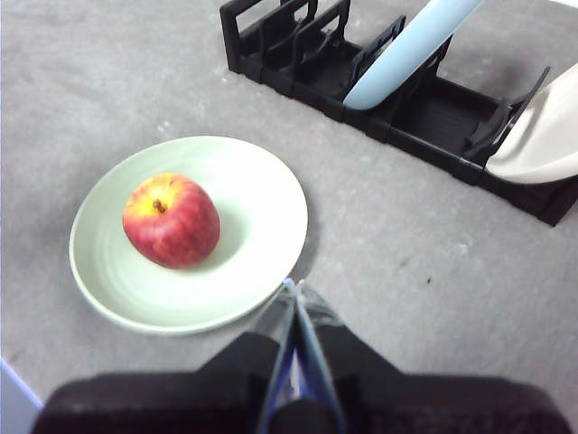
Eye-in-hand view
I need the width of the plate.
around 19.7 cm
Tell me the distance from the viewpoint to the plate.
around 38.9 cm
